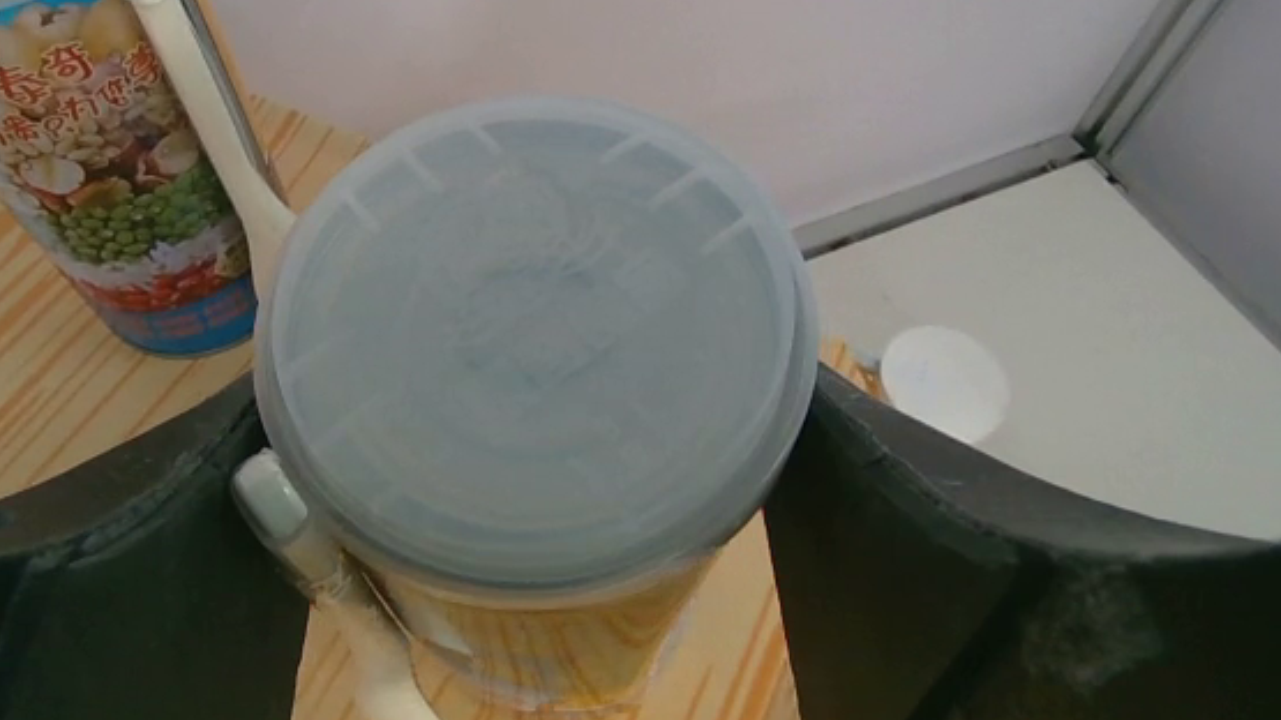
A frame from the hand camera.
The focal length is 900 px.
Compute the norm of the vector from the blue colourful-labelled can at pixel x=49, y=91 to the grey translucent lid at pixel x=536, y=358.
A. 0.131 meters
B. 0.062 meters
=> A.
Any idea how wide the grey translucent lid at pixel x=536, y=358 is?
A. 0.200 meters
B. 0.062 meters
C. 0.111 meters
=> B.
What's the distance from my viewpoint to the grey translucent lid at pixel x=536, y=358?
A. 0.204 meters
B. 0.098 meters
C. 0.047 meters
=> B.
